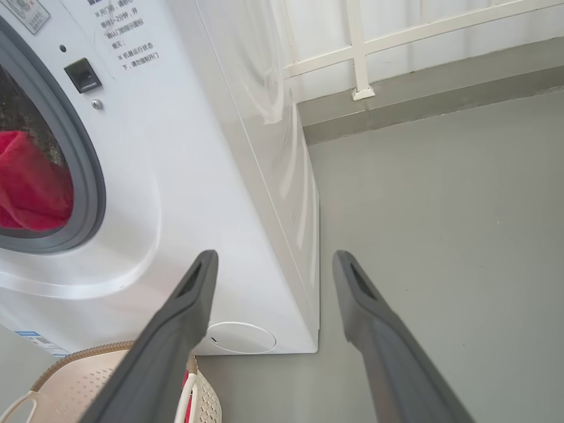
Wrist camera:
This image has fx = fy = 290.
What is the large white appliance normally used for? washing clothes
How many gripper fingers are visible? two
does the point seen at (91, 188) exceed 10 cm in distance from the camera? Yes
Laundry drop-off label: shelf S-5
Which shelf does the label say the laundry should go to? S-5
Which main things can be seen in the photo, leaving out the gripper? washing machine, red cloth, basket, white railing, grey floor
